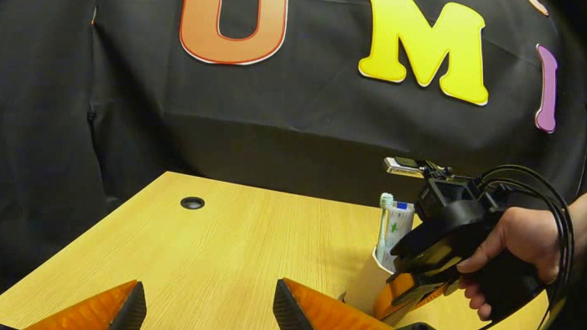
Comparing the surface at (31, 88) and the surface at (158, 128), the more distant object is the surface at (158, 128).
distance from the wooden table located at (200, 248) to the surface at (347, 77) is roughly 48cm
The surface at (329, 222) and the cup located at (366, 281) are 24cm apart.
Straight-line distance, the surface at (31, 88) to the surface at (215, 142): 44cm.
Weighing the cup located at (366, 281) against the wooden table located at (200, 248) for camera distance, the nearer is the cup.
The actual distance between the surface at (272, 109) and the surface at (255, 61) is close to 13cm.
